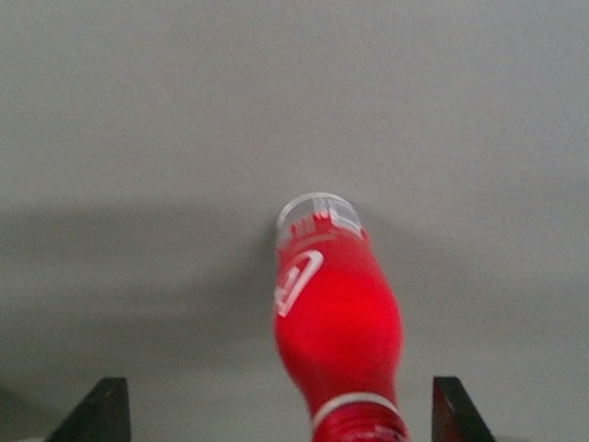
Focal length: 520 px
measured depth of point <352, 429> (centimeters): 14.4
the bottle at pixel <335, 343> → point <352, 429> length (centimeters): 3.5
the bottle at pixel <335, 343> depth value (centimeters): 17.5
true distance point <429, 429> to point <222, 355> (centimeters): 15.2
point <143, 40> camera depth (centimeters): 26.4
